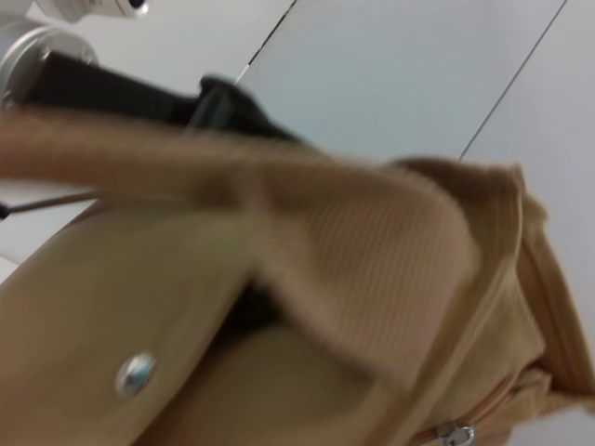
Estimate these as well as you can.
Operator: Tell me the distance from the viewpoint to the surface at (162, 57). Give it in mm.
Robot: Depth: 747 millimetres.
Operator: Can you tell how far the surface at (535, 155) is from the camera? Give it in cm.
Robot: Depth: 59.2 centimetres.
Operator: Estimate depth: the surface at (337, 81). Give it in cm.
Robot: Its depth is about 74.1 centimetres.
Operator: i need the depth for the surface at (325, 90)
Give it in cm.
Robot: 74.1 centimetres from the camera.
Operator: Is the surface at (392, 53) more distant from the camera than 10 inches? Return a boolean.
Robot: True
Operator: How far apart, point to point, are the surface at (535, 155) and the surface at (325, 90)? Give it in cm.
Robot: roughly 28.0 centimetres
